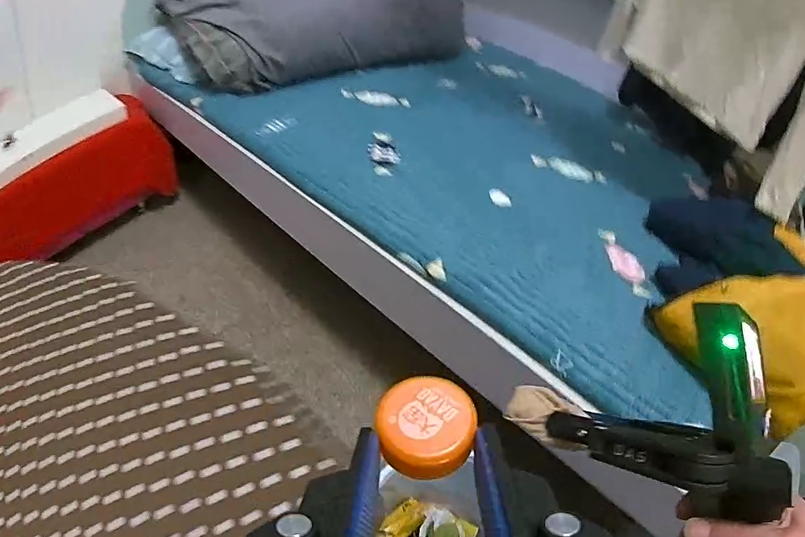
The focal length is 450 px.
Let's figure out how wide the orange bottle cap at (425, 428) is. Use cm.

About 2.9 centimeters, judging by the image.

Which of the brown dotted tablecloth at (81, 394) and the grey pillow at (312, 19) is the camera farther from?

It would be the grey pillow.

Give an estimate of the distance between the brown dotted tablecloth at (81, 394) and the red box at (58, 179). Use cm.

118.4 centimeters

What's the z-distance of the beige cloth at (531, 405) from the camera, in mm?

Maybe 317 millimeters.

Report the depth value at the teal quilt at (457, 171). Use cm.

Approximately 81.8 centimeters.

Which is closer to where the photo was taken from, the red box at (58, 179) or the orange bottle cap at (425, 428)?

The orange bottle cap is the nearer one.

